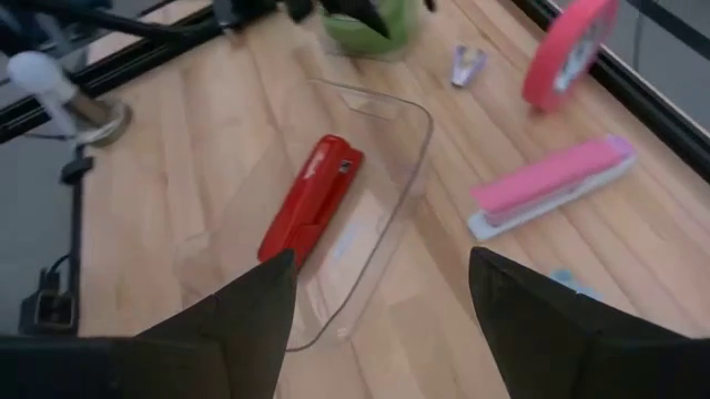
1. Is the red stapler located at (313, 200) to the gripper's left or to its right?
left
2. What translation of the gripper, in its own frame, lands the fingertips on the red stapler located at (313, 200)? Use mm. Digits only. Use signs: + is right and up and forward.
-53, -82, 276
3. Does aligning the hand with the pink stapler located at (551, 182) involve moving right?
yes
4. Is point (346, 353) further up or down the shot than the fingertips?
down
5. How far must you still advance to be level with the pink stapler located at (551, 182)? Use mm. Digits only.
212
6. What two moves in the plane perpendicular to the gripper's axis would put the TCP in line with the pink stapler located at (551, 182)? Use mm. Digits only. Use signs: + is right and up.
169, -41
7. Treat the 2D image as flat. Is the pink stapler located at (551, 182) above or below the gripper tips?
above
